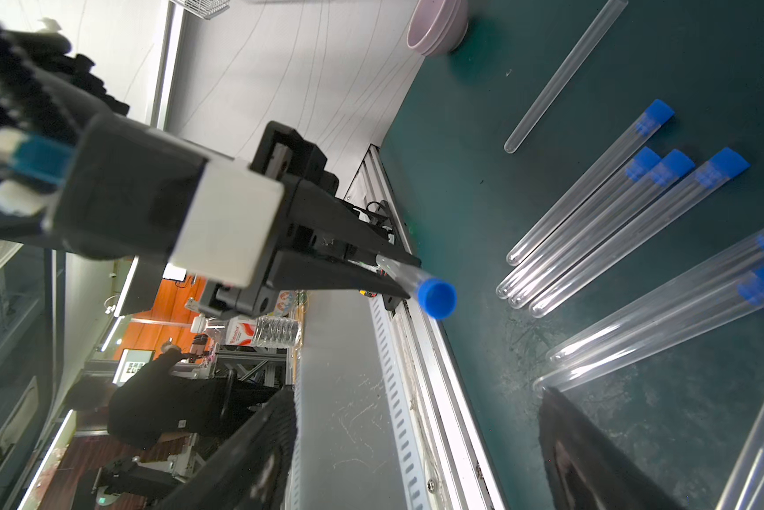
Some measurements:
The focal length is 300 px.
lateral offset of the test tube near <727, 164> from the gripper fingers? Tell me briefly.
Around 0.184 m to the right.
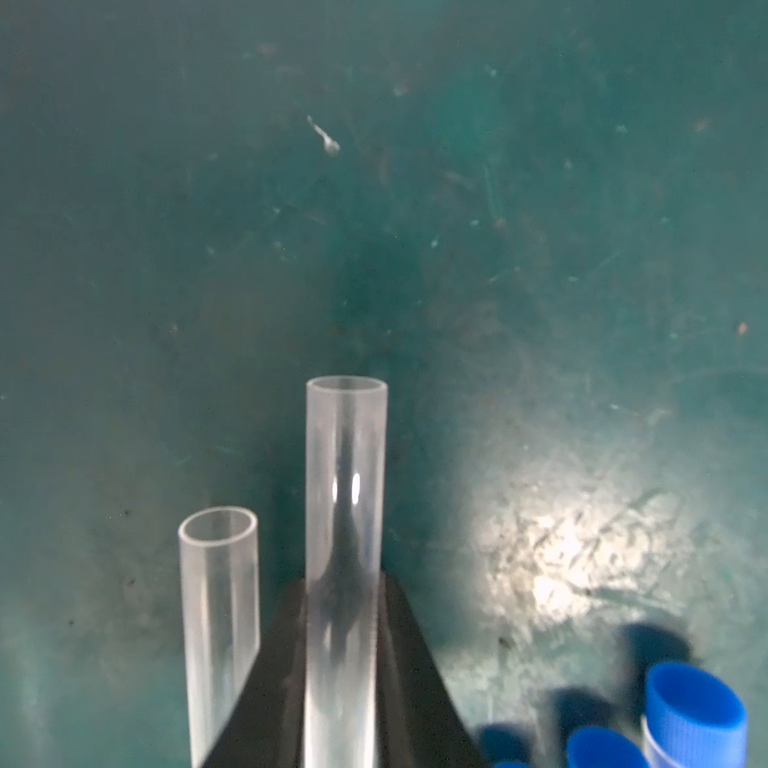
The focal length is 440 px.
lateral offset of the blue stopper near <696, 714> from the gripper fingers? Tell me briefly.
Around 0.065 m to the right.
